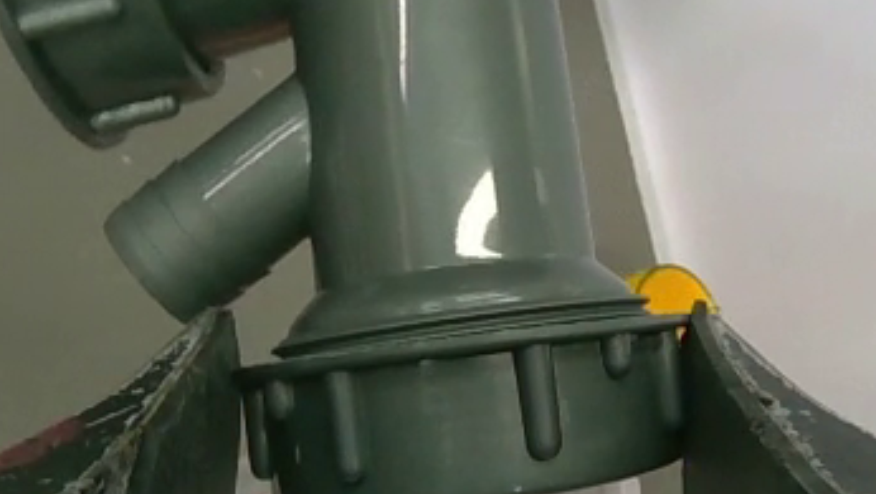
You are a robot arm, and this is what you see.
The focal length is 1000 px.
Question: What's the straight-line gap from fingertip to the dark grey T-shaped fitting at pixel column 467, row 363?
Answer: The Euclidean distance from the gripper fingertips to the dark grey T-shaped fitting at pixel column 467, row 363 is 1.1 inches.

